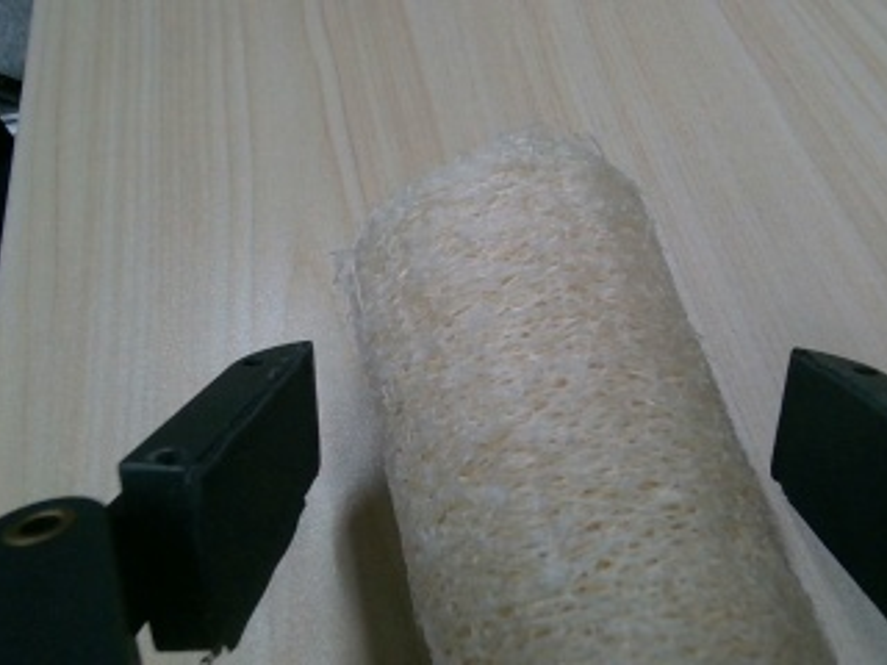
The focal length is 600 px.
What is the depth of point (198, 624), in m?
0.064
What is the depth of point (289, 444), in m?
0.082
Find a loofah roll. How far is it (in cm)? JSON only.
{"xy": [591, 550], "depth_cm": 6.1}
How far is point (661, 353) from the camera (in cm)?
7.3
